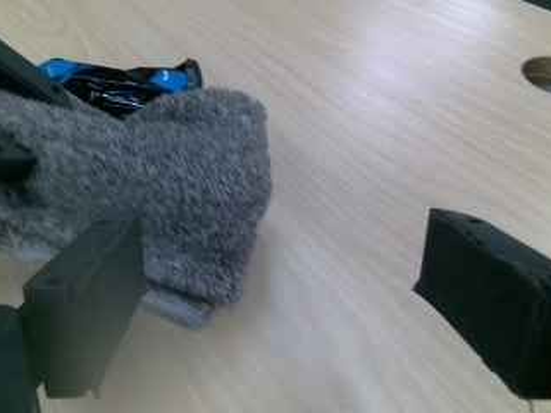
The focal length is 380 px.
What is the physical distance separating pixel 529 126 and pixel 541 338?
9.03 inches

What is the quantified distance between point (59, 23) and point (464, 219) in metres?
0.39

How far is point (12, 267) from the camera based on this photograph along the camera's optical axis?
0.19m

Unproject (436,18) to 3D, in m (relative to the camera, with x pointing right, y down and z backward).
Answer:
(0.139, -0.163, -0.332)

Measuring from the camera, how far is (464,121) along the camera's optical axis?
0.26 m

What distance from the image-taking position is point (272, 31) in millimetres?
320

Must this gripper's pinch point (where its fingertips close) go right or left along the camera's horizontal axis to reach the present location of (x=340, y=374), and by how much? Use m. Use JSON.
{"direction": "right", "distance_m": 0.027}

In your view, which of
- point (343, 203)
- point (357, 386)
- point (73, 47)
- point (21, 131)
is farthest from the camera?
point (73, 47)

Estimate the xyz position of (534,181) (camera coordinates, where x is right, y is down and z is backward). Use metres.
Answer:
(0.148, -0.014, -0.225)

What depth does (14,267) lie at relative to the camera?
0.621ft

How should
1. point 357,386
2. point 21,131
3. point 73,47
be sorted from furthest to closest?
point 73,47
point 357,386
point 21,131

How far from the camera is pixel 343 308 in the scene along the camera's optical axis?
0.588 feet

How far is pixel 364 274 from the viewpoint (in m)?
0.19

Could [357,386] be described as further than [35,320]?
Yes

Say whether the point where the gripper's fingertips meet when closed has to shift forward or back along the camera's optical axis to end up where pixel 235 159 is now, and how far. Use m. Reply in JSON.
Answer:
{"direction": "forward", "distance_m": 0.034}

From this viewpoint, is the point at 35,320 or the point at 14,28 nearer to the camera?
the point at 35,320

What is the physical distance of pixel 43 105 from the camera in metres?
0.14

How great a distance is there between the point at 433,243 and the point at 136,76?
0.21 metres

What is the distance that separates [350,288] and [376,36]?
0.744ft

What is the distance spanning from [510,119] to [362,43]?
4.89 inches

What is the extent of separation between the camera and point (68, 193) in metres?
0.14

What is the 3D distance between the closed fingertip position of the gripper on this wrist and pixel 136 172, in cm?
6.1

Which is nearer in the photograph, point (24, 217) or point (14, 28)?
point (24, 217)

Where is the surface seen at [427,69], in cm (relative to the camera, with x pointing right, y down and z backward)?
(11.4, -10.3, -28.8)

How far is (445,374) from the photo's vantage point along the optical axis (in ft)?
0.53

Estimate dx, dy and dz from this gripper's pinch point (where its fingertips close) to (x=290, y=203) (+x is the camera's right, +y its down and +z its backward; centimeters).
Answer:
(0.7, -0.8, -10.2)

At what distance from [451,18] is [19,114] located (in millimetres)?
342
